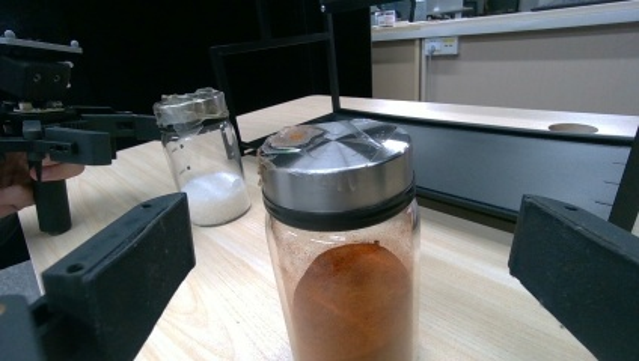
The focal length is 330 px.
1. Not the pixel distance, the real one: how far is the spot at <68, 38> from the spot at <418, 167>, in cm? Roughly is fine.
About 131 cm apart.
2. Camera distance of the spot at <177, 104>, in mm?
Somewhere near 291 mm.
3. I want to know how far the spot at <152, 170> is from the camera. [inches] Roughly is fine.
It's roughly 19 in from the lens.
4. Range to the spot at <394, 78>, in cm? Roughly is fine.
Close to 205 cm.
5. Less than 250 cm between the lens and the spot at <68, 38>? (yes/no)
Yes.
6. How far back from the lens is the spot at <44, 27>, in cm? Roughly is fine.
About 107 cm.
